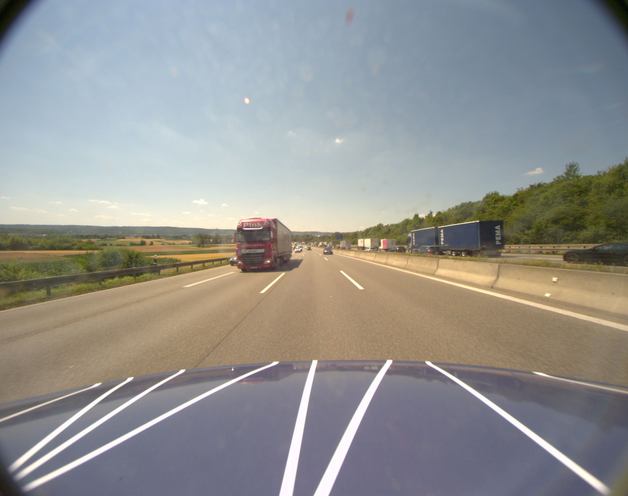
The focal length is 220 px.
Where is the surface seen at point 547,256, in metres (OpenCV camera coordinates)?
(24.06, 0.61, 22.89)

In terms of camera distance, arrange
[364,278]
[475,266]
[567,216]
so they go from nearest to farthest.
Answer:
[475,266] → [364,278] → [567,216]

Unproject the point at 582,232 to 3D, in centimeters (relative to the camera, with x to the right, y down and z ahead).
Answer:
(3645, -244, 3007)

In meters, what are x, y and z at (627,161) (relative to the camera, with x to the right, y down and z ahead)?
(40.78, -11.68, 28.83)

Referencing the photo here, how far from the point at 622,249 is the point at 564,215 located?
88.9ft

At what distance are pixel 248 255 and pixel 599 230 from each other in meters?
43.7

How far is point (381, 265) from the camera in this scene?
58.0 feet

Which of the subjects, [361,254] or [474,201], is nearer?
[361,254]

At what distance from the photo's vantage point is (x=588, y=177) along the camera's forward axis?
3611cm

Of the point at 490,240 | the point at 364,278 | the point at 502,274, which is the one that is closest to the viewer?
the point at 502,274

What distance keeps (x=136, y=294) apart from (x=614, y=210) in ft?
160

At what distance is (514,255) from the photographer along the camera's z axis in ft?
81.9

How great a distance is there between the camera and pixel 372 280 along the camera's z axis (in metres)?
10.5

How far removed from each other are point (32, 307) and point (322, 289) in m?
9.79

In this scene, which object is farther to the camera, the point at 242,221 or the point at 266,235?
the point at 266,235

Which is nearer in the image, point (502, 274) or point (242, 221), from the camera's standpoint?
point (502, 274)

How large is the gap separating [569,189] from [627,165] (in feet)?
22.5

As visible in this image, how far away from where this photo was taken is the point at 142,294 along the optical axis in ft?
29.4

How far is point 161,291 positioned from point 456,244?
30.1 metres

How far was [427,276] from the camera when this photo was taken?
11.1 metres

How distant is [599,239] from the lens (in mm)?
28659

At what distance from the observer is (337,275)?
1285cm

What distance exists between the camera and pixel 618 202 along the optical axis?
89.1 feet
